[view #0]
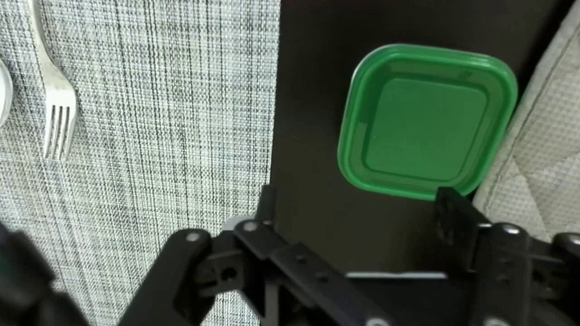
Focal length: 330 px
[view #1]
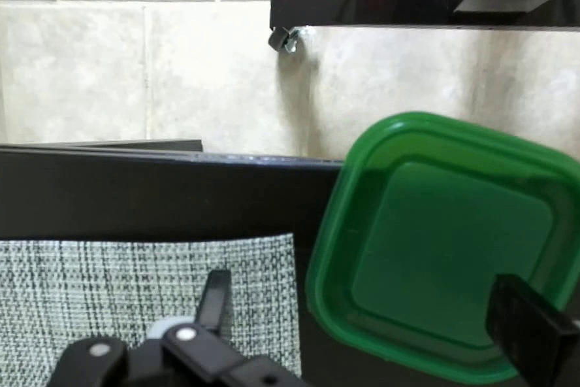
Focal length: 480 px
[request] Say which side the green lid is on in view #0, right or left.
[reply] right
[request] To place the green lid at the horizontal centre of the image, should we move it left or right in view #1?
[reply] left
